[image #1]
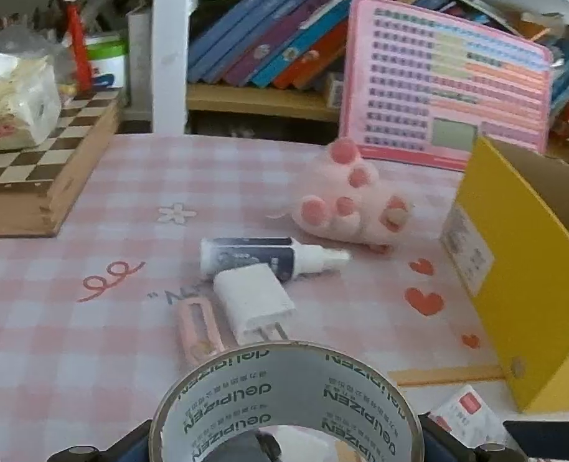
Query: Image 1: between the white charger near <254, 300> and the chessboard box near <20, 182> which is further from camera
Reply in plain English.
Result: The chessboard box is farther.
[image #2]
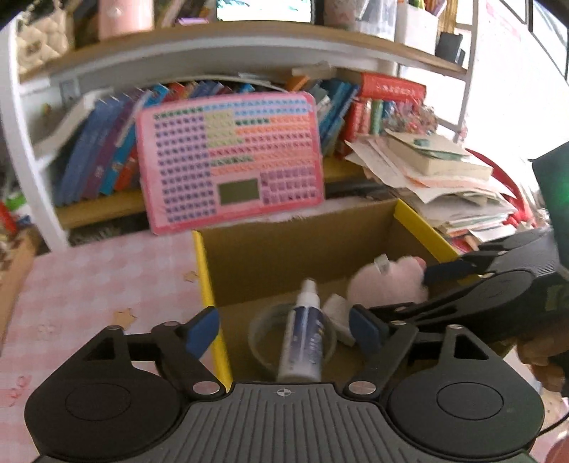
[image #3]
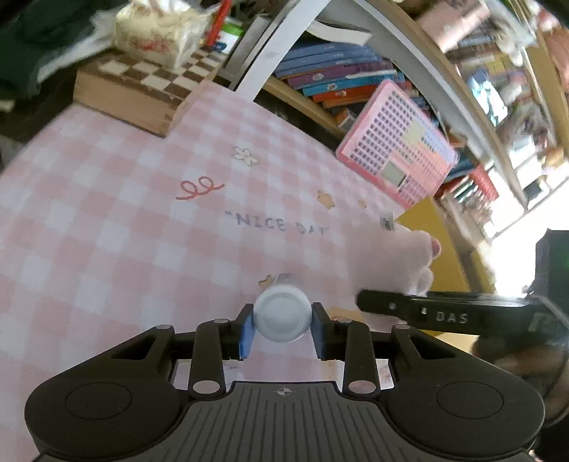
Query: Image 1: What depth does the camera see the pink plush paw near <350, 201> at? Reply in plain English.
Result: 15.0 in or so.
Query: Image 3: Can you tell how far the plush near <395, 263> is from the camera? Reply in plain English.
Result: Depth: 7.5 in.
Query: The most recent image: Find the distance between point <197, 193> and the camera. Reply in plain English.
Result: It's about 10.3 in away.
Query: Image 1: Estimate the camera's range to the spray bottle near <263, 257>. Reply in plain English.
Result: 13.6 in from the camera.
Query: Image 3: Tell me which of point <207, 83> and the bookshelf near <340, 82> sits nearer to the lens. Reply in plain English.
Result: It's point <207, 83>.
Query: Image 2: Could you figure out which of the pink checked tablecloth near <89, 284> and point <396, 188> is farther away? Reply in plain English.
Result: The farther one is point <396, 188>.
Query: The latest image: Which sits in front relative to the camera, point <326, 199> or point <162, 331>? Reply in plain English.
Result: That's point <162, 331>.
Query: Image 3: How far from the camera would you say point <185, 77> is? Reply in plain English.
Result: That's 11.0 in.
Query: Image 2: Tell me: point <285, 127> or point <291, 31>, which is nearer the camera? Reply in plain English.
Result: Point <291, 31> is closer to the camera.
